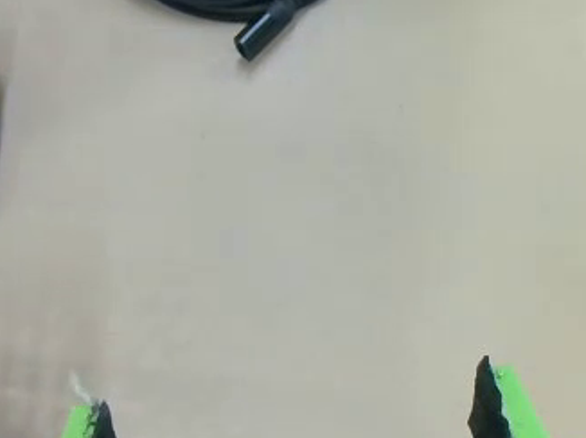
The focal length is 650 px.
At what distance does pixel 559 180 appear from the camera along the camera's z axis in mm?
320

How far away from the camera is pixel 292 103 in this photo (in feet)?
1.05

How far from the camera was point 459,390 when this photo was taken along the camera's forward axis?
31.1cm

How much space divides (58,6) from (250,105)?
120mm

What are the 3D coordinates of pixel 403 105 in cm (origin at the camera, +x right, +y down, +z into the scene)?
(5.5, -5.8, 32.2)

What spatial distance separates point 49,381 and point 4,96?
0.493 feet

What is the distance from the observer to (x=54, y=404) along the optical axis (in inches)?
12.07

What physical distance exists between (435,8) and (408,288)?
14.7cm

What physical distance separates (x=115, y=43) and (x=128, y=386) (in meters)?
0.17

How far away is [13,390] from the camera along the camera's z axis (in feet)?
1.01

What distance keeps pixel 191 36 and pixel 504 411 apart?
0.26 meters

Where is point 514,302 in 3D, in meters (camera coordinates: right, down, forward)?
(0.112, 0.042, 0.315)

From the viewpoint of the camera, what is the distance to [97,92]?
0.32 metres

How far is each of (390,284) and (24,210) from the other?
0.617 feet

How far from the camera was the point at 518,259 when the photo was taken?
31.7cm

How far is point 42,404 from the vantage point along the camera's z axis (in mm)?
306

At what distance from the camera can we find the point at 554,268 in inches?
12.47

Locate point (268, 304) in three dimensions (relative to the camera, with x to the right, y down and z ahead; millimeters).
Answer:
(-12, 41, 313)
